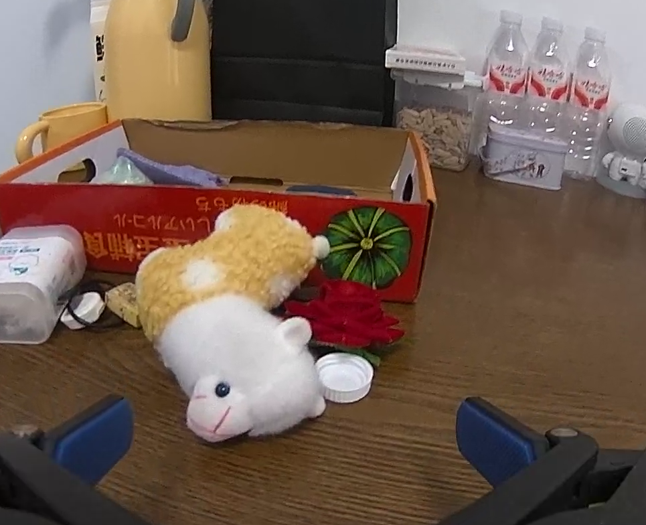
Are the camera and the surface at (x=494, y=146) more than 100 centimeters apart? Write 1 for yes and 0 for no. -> 0
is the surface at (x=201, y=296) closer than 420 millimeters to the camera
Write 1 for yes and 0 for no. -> 1
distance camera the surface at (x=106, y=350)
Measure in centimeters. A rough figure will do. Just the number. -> 26
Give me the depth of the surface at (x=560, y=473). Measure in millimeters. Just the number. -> 72
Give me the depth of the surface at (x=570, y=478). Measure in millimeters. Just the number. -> 71
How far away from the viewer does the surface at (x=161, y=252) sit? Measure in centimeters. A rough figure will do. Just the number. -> 24
